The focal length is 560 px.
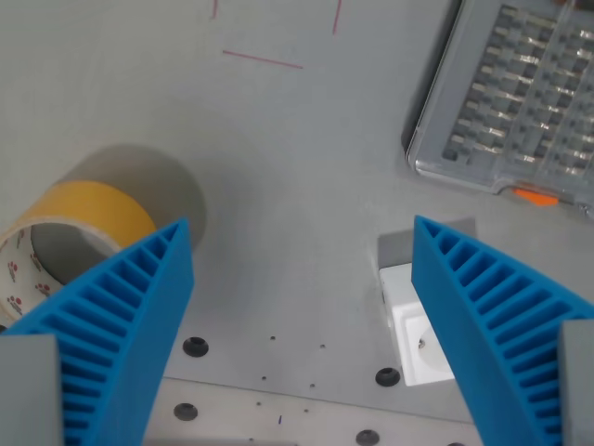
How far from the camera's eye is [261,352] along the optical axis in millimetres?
402

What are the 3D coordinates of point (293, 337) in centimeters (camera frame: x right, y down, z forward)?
(-0.4, 7.7, 39.6)

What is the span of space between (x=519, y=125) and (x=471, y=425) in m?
0.242

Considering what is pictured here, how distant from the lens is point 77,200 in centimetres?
31.9

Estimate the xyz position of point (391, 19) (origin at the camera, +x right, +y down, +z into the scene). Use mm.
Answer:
(49, -112, 304)

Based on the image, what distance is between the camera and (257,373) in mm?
410

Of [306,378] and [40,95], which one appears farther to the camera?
[306,378]

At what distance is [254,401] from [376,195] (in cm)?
18.6

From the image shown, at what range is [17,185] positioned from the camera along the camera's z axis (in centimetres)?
34.5

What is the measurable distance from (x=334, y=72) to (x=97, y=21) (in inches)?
5.14

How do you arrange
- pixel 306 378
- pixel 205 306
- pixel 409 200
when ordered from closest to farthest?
pixel 409 200
pixel 205 306
pixel 306 378

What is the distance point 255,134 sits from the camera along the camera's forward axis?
33.1 centimetres

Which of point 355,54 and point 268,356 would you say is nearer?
point 355,54

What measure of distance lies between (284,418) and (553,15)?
32.2 centimetres

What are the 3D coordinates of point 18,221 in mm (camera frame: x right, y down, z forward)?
(-153, -4, 307)

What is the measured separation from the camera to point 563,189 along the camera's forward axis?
0.325 metres

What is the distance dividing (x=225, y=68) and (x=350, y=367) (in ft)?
0.741

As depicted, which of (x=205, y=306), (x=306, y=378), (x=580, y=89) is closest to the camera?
(x=580, y=89)

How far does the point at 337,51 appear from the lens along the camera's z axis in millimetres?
311

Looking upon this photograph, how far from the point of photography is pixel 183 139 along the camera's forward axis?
13.10 inches

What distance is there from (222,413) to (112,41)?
273 mm

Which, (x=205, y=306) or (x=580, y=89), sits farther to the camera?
(x=205, y=306)

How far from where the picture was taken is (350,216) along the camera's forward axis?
0.355 meters
